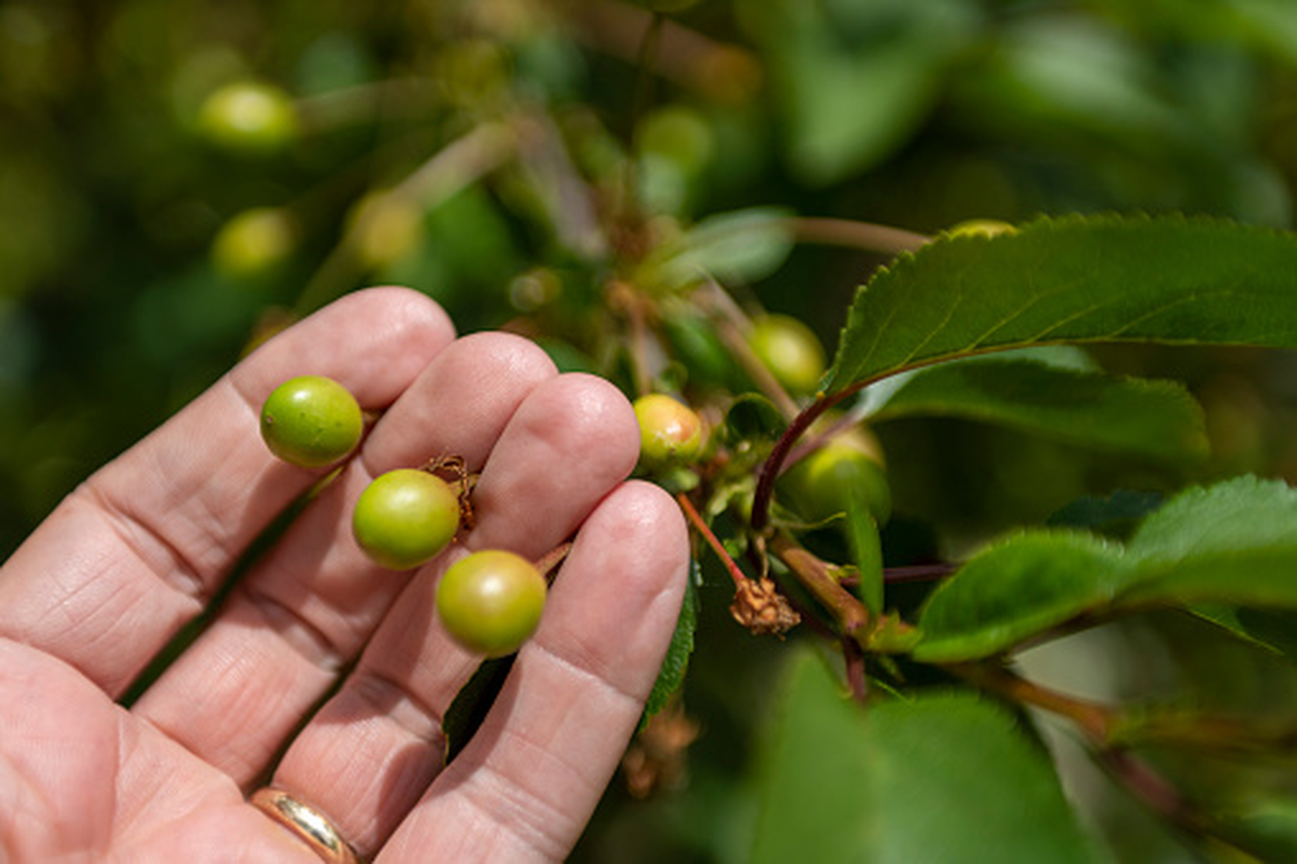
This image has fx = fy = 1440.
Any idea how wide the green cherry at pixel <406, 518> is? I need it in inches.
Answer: 0.6 inches
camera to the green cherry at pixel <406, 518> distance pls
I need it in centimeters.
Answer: 19.1 centimeters
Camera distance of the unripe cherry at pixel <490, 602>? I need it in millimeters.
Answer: 181 millimeters
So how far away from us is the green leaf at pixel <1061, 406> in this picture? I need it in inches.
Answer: 8.0 inches
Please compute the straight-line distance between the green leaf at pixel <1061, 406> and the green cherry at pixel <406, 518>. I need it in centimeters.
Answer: 9.2 centimeters
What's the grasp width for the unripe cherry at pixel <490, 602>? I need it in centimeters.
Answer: 1.4 centimeters
